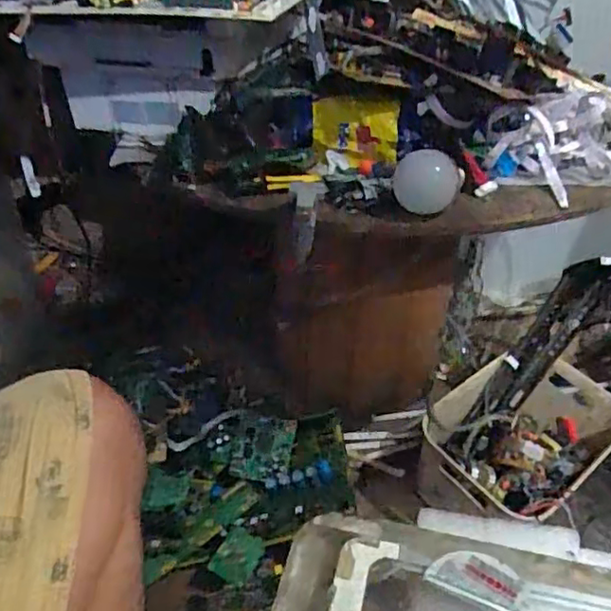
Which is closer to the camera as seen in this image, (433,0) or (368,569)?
(368,569)

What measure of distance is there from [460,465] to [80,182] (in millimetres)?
963

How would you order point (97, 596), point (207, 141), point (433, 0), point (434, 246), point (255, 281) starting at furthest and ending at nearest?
point (255, 281), point (434, 246), point (433, 0), point (207, 141), point (97, 596)

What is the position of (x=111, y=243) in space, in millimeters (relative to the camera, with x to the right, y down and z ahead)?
(-431, -137, 1410)

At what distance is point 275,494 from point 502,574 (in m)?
0.438

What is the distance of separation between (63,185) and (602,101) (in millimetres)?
1045

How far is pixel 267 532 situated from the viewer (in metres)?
0.866

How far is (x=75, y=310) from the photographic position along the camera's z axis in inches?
58.40

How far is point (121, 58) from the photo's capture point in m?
0.773

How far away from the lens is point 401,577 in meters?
0.499

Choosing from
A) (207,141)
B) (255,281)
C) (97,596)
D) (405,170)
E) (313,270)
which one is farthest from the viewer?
(255,281)

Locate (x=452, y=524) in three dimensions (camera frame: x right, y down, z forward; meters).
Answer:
(0.131, 0.195, 0.557)

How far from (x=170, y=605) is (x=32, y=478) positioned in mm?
481

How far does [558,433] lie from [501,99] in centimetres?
54.1

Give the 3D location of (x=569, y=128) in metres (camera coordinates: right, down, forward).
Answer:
(0.313, -0.209, 0.732)

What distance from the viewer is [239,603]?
813mm

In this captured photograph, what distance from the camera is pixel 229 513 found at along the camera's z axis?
0.883 m

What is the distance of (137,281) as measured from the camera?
56.95 inches

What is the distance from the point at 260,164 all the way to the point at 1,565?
0.473 metres

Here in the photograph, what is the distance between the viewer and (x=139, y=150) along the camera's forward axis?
0.799m

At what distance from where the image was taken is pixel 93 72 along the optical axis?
2.631 feet

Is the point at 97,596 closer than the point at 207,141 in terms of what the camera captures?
Yes

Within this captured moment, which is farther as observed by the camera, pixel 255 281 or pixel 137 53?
pixel 255 281
